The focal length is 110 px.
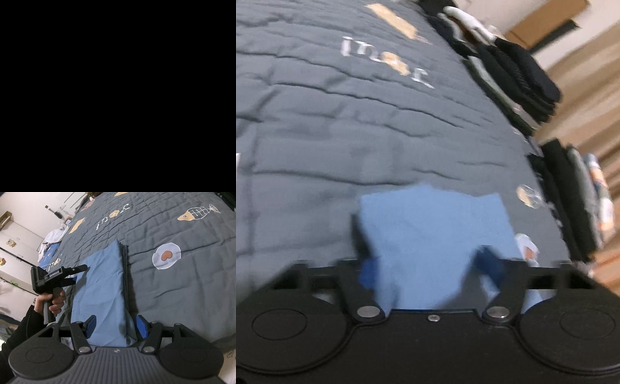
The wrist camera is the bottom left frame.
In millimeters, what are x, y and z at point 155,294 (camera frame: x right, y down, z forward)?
(70, 6, 189)

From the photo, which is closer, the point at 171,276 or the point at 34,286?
the point at 171,276

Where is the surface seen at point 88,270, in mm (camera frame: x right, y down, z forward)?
(-76, -56, 290)

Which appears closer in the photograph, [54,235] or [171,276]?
[171,276]

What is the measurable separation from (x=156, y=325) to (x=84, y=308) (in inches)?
7.71

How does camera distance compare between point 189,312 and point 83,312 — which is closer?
point 189,312

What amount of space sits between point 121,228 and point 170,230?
19.0 cm

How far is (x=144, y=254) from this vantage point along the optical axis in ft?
0.784

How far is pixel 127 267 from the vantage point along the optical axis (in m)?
0.255

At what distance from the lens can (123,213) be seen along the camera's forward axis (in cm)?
37.5

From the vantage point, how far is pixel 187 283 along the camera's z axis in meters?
0.155

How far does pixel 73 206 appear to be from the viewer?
4.266 ft

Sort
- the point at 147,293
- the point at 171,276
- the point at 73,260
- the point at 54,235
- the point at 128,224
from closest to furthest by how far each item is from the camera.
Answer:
the point at 171,276, the point at 147,293, the point at 128,224, the point at 73,260, the point at 54,235

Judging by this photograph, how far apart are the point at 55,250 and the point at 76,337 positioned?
118.3 centimetres

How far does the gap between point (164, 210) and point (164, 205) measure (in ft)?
0.133

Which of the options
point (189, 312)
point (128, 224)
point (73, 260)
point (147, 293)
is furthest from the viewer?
point (73, 260)

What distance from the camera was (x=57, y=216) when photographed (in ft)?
4.755

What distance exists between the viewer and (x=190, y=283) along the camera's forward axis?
151 mm

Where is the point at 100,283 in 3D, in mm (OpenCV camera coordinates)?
(-36, -17, 239)

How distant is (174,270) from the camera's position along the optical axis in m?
0.177

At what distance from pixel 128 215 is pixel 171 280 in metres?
0.320

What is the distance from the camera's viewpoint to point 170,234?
0.685 feet

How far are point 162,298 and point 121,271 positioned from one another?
9.8cm
